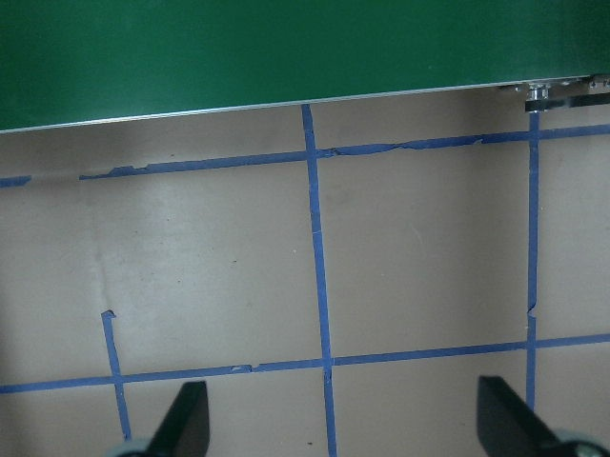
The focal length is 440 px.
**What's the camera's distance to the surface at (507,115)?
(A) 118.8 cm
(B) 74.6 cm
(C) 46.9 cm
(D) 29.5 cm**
(C) 46.9 cm

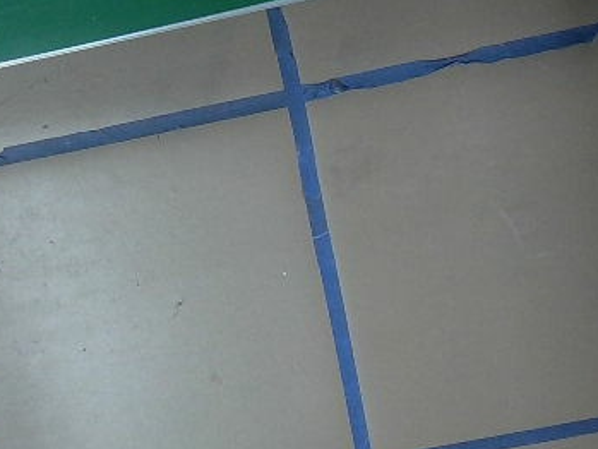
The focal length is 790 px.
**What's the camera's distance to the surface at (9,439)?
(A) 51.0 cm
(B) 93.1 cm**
(A) 51.0 cm

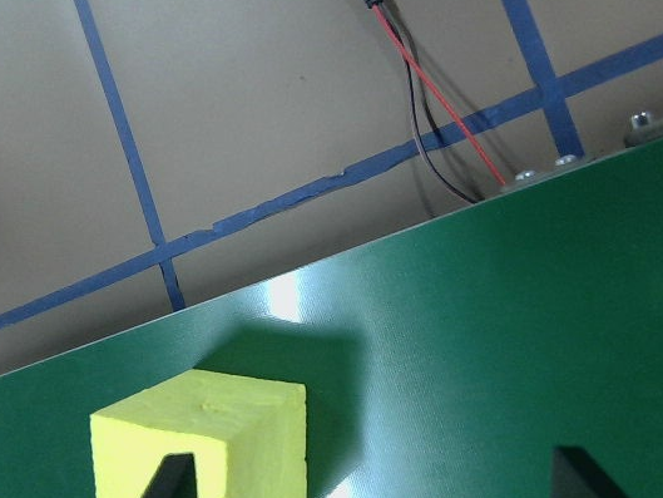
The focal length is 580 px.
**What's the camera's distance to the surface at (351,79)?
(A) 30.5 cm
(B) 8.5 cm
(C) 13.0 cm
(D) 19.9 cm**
(A) 30.5 cm

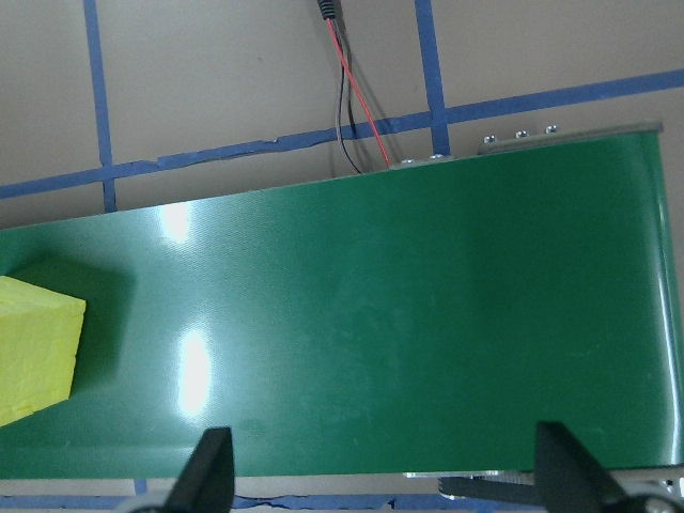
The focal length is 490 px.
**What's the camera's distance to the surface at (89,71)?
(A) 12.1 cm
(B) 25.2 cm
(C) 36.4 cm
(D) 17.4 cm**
(C) 36.4 cm

